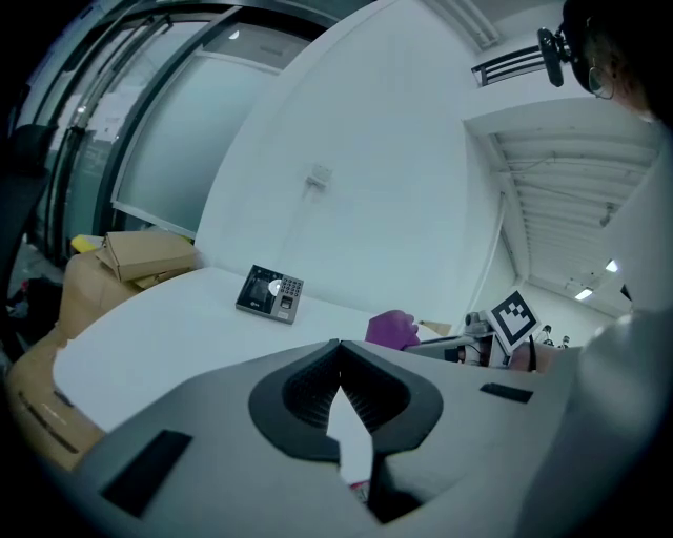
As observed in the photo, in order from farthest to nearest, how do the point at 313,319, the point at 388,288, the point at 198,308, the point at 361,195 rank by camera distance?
the point at 388,288
the point at 361,195
the point at 313,319
the point at 198,308

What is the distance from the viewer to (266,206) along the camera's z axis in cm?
58.2

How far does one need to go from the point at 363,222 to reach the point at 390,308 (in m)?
0.57

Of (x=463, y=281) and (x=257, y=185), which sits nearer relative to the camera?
(x=257, y=185)

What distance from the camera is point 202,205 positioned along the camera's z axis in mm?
720

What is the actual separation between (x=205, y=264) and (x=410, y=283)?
43.37 inches

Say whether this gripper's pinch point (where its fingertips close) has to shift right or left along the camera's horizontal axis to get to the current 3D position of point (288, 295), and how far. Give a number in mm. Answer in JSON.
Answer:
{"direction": "left", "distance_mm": 142}

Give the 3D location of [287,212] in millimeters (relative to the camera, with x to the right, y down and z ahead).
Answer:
(-205, -227, 620)

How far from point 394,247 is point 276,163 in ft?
2.35

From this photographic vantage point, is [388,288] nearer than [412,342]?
No

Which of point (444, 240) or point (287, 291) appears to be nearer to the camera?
point (287, 291)

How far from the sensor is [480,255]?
134.0cm

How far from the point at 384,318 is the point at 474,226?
1589 millimetres

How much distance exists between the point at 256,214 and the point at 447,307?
1608mm

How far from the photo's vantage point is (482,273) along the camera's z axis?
146.5 cm

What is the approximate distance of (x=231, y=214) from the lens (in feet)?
1.75

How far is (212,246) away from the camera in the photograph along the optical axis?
52.4cm

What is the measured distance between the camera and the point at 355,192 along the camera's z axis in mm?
702

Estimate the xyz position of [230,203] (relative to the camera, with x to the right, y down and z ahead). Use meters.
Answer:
(-0.409, -0.248, 0.518)

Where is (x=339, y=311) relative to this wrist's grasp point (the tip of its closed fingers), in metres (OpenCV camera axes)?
(-0.001, 0.131, 0.539)

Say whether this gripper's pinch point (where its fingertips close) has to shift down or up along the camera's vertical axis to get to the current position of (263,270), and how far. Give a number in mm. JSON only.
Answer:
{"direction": "up", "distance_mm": 45}

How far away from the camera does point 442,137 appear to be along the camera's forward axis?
804 mm

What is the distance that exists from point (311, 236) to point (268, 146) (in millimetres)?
421

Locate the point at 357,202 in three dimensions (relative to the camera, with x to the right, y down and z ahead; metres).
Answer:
(0.093, -0.310, 0.716)

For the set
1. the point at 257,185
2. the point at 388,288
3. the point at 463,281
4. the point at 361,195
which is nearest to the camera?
the point at 257,185

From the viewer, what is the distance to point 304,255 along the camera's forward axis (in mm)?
688

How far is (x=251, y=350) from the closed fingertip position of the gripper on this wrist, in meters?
0.26
